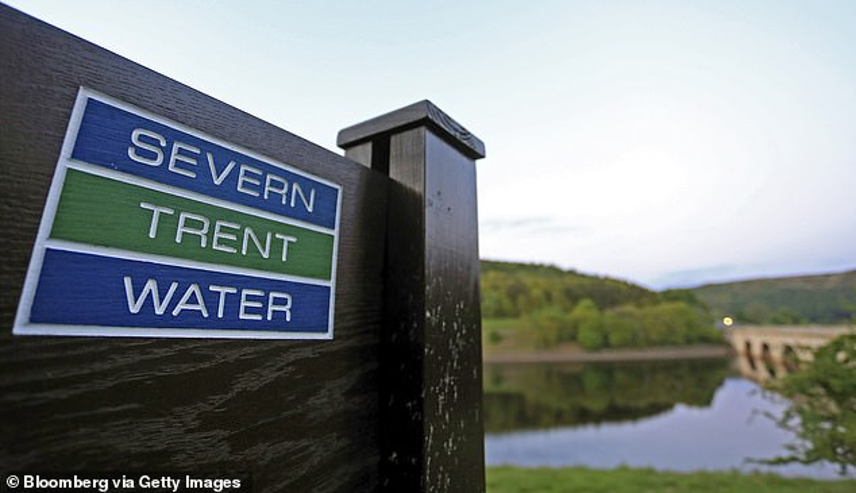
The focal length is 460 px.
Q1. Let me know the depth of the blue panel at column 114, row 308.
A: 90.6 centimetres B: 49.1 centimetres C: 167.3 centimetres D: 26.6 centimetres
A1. B

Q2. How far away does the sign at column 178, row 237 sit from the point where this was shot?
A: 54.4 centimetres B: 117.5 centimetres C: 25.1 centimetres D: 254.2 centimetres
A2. A

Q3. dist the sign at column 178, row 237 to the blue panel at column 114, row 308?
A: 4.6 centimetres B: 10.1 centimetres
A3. B

